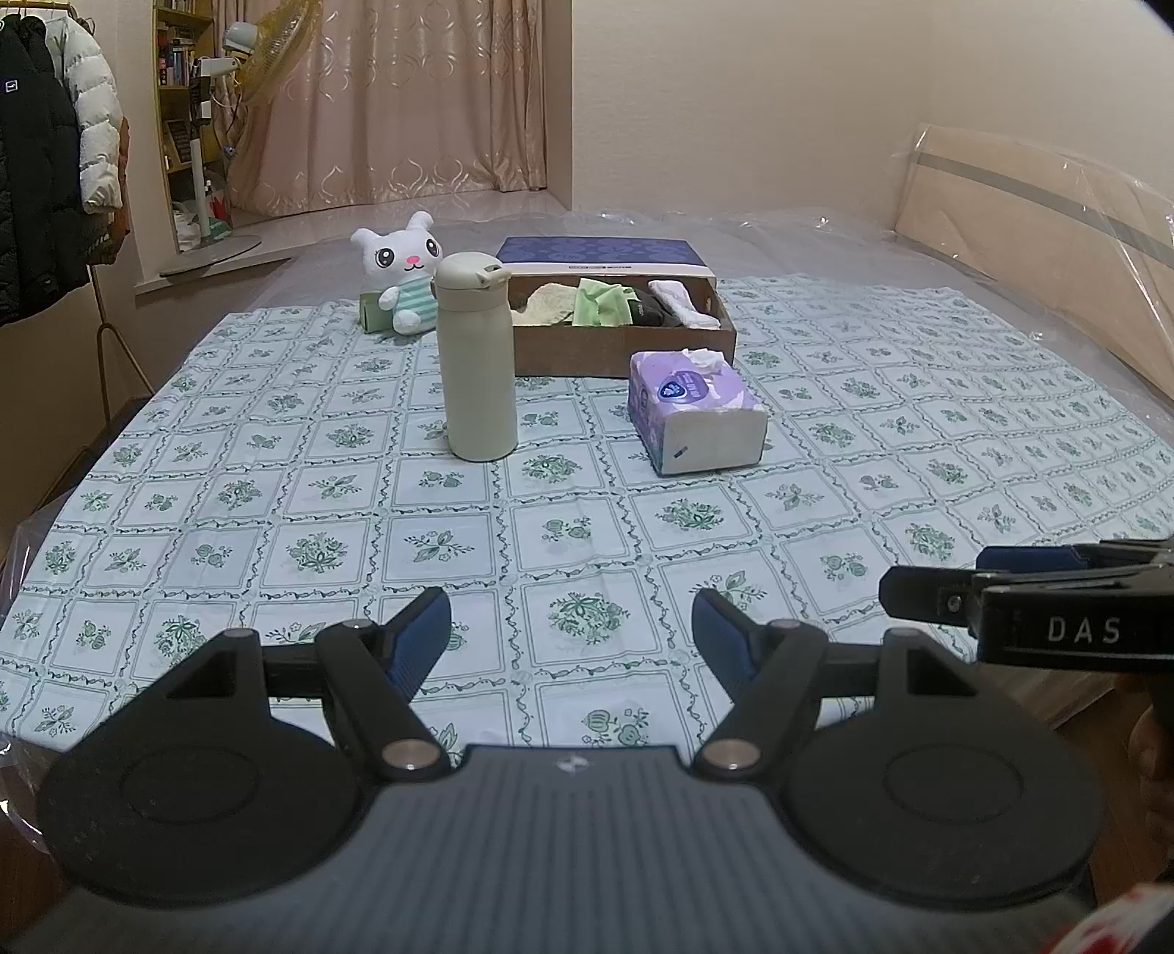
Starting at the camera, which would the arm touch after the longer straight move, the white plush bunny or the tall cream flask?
the white plush bunny
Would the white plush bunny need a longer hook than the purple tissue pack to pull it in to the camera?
yes
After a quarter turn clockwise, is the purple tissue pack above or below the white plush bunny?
below
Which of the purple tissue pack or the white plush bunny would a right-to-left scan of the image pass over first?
the purple tissue pack
